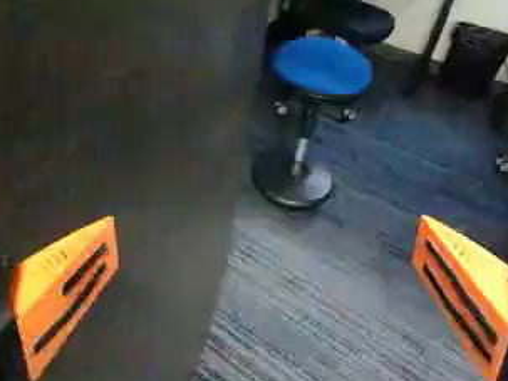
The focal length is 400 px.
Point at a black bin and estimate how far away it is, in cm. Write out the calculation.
Location: (476, 61)
Edges: (448, 52), (499, 69)
Size in the image = √((499 − 448)² + (69 − 52)²) = 54 px
Real size ≈ 32.7 cm
Distance = focal length × real size / size in the image = 400 × 32.7 / 54 = 242.2 cm
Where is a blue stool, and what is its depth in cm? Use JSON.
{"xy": [322, 67], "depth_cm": 124.2}
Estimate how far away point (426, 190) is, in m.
1.713
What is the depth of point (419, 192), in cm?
169.6
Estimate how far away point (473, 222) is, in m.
1.581
